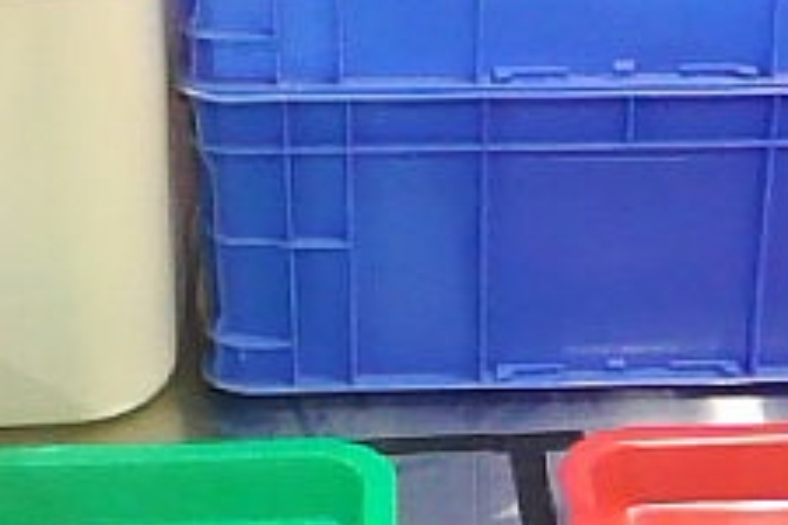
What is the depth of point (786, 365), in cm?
87.4
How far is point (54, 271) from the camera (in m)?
0.791
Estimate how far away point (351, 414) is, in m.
0.861
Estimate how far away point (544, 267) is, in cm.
85.2
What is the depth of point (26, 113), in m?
0.756
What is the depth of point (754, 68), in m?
0.807
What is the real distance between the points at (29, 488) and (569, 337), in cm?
27.1
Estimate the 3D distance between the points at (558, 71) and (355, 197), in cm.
11.6
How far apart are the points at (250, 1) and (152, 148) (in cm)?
8.2
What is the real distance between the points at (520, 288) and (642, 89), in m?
0.119
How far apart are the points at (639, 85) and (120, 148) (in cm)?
24.0
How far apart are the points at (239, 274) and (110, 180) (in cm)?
9.0
